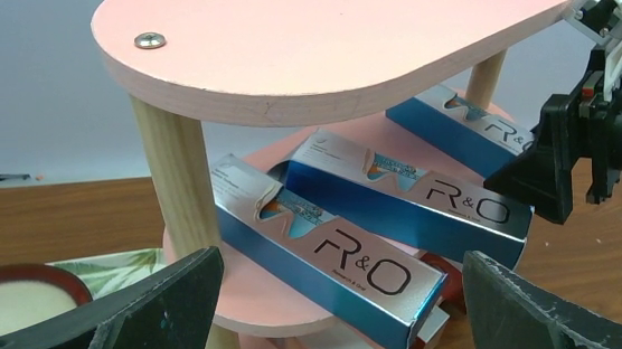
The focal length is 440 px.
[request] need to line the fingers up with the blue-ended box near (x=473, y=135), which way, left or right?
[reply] right
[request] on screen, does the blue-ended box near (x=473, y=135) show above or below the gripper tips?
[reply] above
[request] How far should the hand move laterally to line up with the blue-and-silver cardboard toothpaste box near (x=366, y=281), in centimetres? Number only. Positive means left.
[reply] -0.9
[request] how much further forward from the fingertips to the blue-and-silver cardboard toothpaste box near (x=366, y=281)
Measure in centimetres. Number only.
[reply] 5.3
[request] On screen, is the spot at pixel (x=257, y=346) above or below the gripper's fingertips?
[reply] below
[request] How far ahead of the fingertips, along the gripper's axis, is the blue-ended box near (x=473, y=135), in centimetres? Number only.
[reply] 21.8
